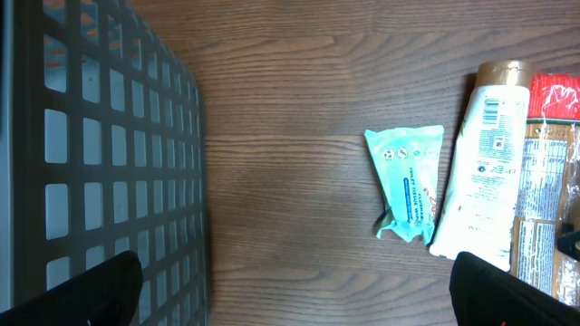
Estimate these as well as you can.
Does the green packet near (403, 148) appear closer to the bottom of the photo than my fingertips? no
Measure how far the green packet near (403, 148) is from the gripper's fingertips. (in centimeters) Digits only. 26
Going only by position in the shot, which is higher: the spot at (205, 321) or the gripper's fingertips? the gripper's fingertips
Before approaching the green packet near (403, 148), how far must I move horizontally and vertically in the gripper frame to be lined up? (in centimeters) 12 to the right, then 5 down
